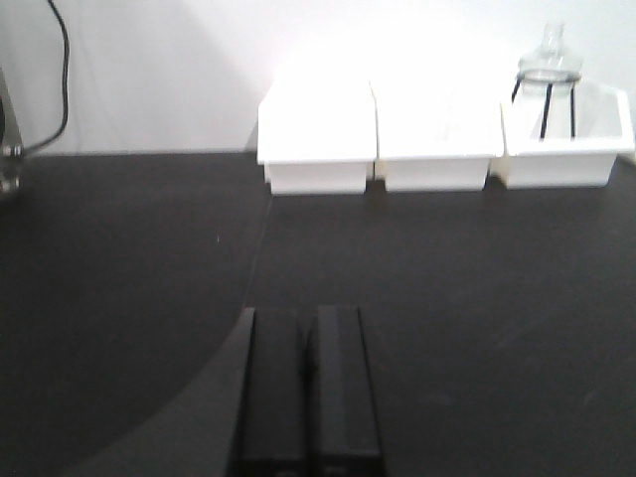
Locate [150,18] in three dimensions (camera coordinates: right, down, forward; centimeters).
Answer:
(-24.6, -31.1, 77.3)

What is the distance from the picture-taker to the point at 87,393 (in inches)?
13.71

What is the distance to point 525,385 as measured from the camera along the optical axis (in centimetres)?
33.4

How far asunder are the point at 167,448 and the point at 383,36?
0.784 m

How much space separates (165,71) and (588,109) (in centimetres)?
64.1

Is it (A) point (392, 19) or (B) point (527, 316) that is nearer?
(B) point (527, 316)

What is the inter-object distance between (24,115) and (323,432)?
93.1 cm

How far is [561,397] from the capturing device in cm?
32.3

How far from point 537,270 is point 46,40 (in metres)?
0.784

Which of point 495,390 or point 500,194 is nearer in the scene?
point 495,390

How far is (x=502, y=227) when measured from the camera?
1.778 feet

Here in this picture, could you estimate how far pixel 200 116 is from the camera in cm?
84.4

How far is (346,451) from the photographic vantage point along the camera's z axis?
74 mm

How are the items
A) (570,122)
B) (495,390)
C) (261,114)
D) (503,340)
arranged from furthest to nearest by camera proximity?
(570,122) > (261,114) > (503,340) > (495,390)

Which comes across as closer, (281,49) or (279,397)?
(279,397)

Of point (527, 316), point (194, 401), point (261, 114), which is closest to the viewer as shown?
point (194, 401)

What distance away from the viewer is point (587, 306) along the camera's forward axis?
40.8 centimetres

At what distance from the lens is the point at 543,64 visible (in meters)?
0.642

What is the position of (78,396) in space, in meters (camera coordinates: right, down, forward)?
(-0.161, 0.125, 0.346)

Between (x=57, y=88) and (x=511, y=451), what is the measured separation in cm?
83.3

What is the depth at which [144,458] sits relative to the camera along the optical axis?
6.6 centimetres

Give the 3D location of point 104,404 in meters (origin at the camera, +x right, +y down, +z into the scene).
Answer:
(-0.139, 0.128, 0.338)

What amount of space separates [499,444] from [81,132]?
81.0cm
